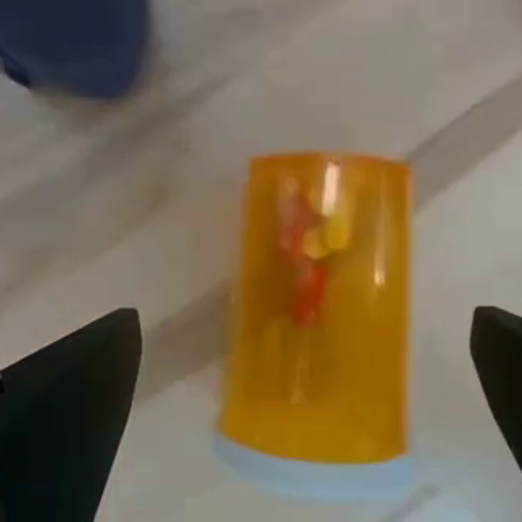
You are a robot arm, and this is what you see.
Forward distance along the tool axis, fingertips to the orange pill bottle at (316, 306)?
18 mm.
